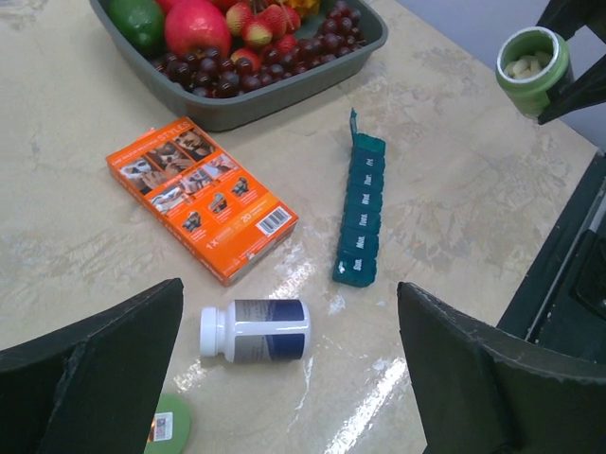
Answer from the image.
* **the white bottle near [258, 330] longest visible dimension:** 0.085 metres
* **object width the white bottle near [258, 330]:** 0.048 metres
* **sensor-to-orange box near [209, 202] distance:** 0.361 metres
